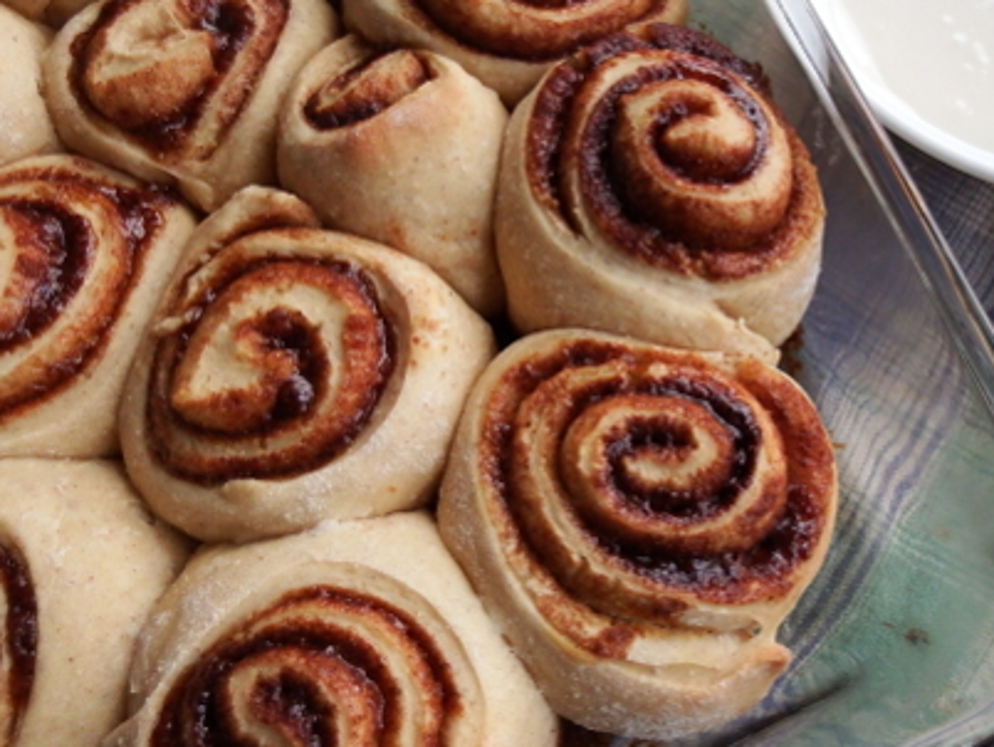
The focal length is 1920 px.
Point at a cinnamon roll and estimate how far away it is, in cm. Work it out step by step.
Pixel: (639, 523)
Opposite edges: (550, 335), (728, 716)
Size in pixels = sqrt((728 - 550)^2 + (716 - 335)^2) = 421 px
Physical size: about 7.4 cm
Depth = focal length * physical size / size in pixels = 1920 * 7.4 / 421 = 33.7 cm
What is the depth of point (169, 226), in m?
0.365
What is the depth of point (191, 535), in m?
0.348
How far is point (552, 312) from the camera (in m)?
0.358
